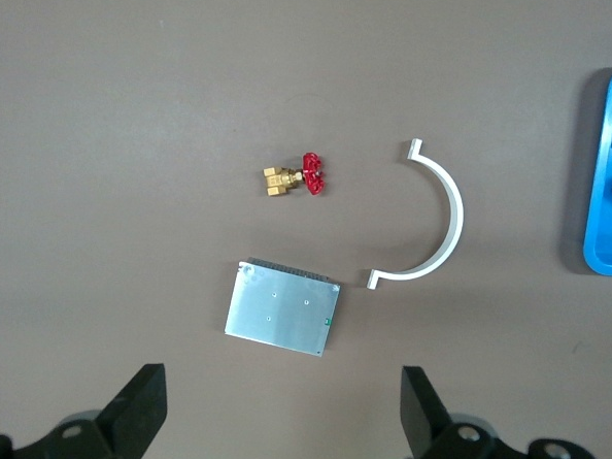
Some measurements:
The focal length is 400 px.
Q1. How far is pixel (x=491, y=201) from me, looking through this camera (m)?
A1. 0.522

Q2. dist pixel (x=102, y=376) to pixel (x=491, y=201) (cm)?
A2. 58.9

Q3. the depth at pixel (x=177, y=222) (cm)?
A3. 53.4

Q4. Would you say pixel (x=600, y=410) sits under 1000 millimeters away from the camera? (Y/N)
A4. Y

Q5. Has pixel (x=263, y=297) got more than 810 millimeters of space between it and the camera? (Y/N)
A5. N

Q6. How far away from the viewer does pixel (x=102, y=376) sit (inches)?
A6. 22.1

